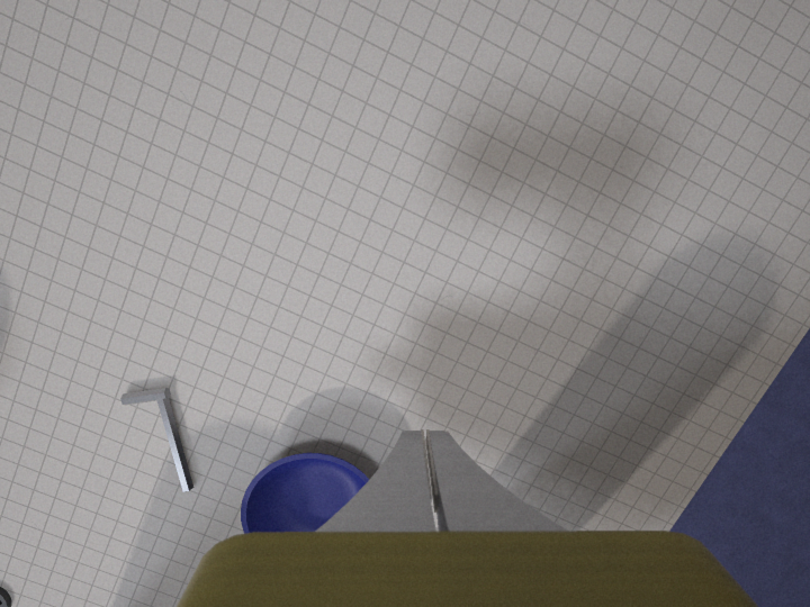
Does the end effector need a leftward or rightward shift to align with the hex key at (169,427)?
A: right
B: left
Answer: B: left
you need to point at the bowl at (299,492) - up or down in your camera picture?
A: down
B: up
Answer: A: down
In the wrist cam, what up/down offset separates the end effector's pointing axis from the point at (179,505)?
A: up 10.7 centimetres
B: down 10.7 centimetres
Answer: B: down 10.7 centimetres
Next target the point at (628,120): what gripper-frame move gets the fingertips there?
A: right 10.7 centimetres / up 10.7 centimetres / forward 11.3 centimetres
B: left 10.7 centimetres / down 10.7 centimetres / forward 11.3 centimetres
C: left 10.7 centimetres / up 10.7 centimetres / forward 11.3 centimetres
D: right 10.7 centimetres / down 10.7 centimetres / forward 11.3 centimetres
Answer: A: right 10.7 centimetres / up 10.7 centimetres / forward 11.3 centimetres
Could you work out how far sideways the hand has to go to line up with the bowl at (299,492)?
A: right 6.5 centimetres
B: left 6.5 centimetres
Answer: B: left 6.5 centimetres
